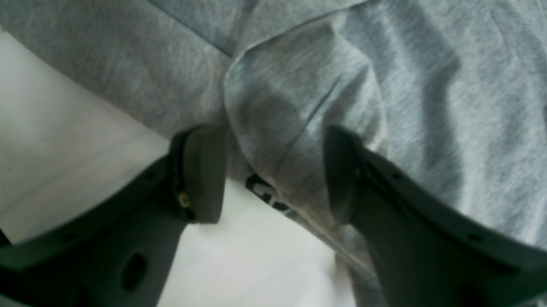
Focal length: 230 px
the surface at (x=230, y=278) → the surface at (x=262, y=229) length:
4.1 cm
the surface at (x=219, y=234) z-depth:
16.6 cm
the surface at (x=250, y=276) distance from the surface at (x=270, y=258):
1.9 cm
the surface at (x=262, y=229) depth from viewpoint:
16.9 cm
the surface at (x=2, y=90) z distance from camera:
13.9 cm
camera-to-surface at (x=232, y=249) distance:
16.7 cm
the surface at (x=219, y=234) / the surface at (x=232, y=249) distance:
1.4 cm
